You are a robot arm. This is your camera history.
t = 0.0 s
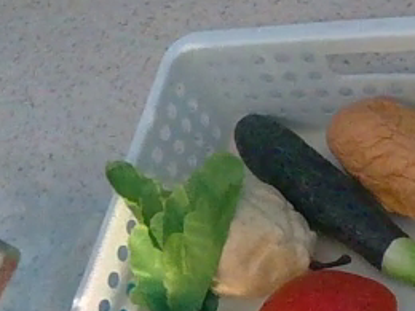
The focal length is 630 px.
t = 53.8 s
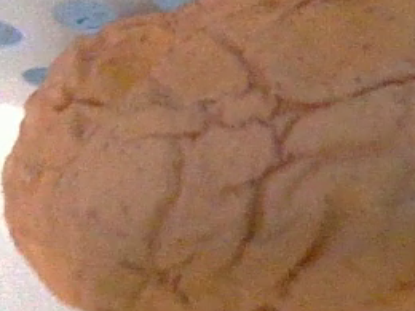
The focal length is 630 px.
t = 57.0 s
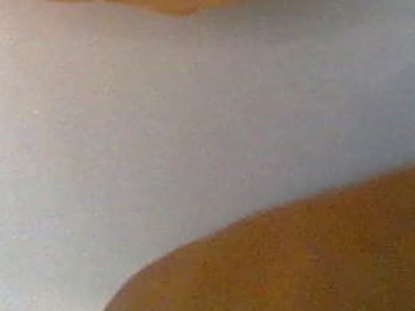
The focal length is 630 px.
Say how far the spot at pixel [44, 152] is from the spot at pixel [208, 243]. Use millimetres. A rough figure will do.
41
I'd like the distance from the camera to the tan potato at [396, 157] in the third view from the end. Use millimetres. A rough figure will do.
308
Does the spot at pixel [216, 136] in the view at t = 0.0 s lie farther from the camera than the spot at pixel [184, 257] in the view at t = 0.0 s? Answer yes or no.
yes
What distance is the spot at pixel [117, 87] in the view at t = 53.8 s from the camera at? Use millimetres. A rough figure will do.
81
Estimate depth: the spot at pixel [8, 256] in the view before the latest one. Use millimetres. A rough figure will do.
135
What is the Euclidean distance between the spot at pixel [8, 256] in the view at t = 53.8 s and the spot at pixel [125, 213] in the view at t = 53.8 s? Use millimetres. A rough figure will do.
70
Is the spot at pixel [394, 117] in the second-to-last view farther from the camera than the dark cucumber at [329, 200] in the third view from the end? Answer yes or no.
no
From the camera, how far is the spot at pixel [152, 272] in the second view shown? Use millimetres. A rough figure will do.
74
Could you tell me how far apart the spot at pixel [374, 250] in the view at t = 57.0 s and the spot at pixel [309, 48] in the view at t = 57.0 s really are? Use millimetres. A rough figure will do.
39
